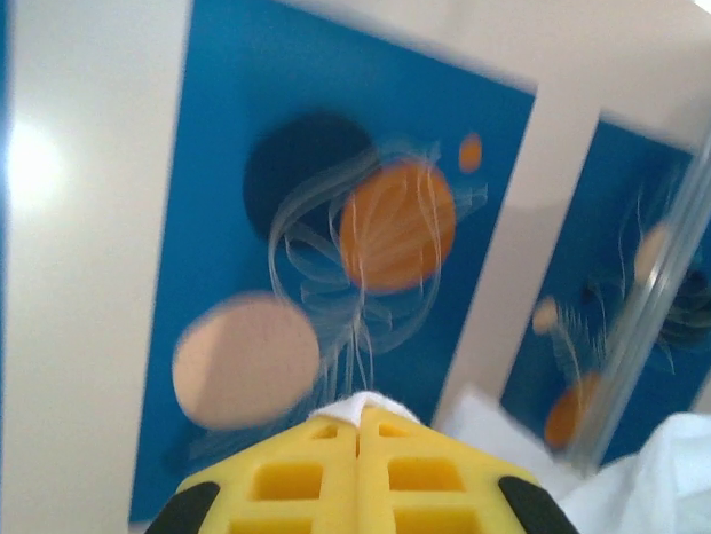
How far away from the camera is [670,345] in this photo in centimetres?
77.8

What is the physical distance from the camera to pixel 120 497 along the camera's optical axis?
51.4cm

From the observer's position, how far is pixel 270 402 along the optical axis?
55.4 cm

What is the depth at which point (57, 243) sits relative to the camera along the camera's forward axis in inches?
15.65

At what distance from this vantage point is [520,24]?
51.4cm

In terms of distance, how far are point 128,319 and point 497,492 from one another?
458 mm

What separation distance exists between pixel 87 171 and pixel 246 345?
0.240 meters

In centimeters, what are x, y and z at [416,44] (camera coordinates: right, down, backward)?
(6.4, -23.4, -47.0)

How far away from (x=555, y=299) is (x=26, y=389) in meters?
0.697

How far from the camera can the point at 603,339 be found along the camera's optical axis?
807mm

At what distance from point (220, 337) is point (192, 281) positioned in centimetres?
7.4

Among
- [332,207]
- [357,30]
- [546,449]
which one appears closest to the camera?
[357,30]

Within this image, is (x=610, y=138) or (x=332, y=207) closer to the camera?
(x=332, y=207)

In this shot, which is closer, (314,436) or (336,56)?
(314,436)

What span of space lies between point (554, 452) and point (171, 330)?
766mm

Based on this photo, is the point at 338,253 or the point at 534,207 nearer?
the point at 338,253

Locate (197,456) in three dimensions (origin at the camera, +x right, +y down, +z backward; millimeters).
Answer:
(-190, 228, -538)

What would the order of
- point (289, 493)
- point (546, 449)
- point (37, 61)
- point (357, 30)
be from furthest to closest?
point (546, 449)
point (357, 30)
point (37, 61)
point (289, 493)

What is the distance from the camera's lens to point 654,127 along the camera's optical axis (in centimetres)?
66.7

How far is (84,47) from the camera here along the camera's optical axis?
35.6 centimetres

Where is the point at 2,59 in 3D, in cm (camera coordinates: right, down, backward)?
(-27.0, -15.9, -33.8)

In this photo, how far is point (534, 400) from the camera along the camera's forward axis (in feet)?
2.569

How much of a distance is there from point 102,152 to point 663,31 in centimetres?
71.2
